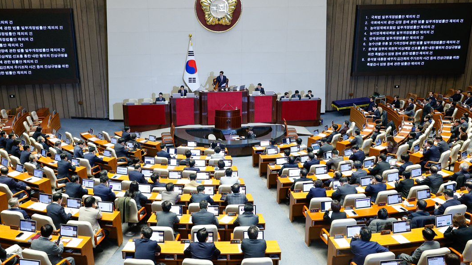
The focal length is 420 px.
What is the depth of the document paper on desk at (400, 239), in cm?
678.5
